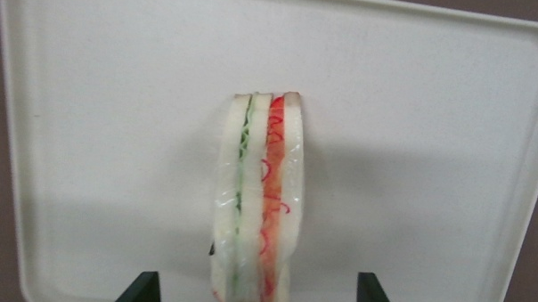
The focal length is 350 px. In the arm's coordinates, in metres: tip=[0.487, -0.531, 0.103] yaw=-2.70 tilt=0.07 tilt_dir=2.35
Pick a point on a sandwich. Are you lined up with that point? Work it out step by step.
Sandwich: pixel (257, 225)
Spot straight below the gripper: (263, 256)
Gap right in the picture ≈ -0.003 m
Gap up in the picture ≈ 0.016 m
Picture right, in the arm's axes = (cos(yaw), sin(yaw)) = (cos(-2.70), sin(-2.70)) = (-0.904, -0.427)
Picture up, in the arm's axes = (-sin(yaw), cos(yaw)) = (0.427, -0.904)
Move = gap right × picture right + gap up × picture up = -0.003 × (-0.904, -0.427) + 0.016 × (0.427, -0.904) = (0.010, -0.013) m
Target = tip + move = (0.487, -0.531) + (0.010, -0.013) = (0.497, -0.544) m
Length of the move = √(0.010² + (-0.013)²) = 0.016 m
Lined up (within 0.02 m)? 0.016 < 0.02, so yes
